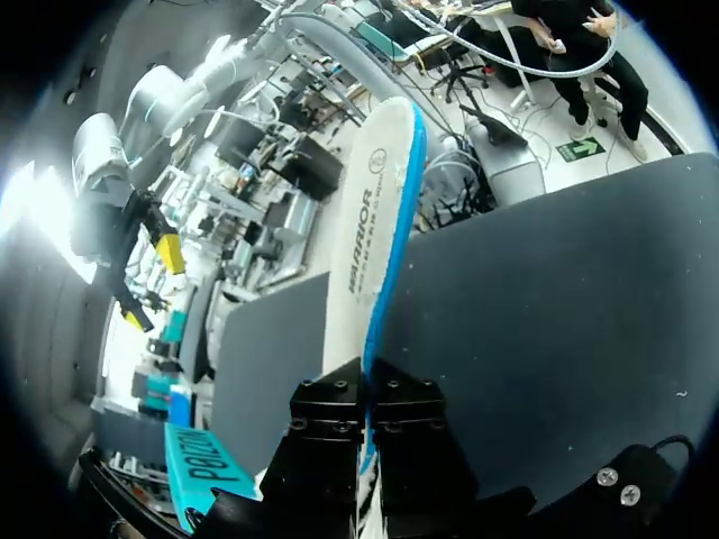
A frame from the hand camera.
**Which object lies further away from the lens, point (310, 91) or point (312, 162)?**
point (310, 91)

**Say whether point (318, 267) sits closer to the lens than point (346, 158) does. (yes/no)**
yes

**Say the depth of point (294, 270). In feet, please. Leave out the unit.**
6.2

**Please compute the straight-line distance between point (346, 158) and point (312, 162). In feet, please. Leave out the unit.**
1.6

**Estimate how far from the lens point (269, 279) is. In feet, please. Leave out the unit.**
7.3

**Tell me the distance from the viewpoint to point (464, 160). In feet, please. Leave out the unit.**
2.7

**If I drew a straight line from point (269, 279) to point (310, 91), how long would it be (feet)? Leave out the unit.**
10.4

